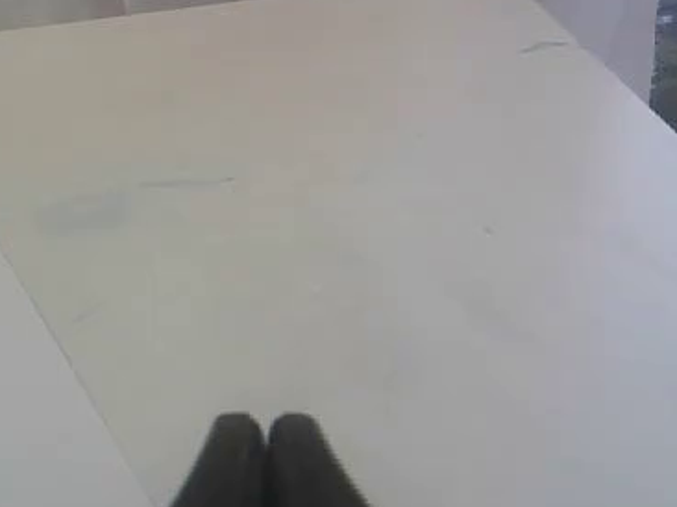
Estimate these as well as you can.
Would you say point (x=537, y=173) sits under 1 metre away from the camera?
yes
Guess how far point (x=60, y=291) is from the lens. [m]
I'd estimate 0.418 metres.
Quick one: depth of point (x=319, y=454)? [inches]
Maybe 4.1 inches.
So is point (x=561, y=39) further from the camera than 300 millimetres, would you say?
yes
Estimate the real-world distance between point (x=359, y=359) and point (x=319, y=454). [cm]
Around 27.0 centimetres, point to point.
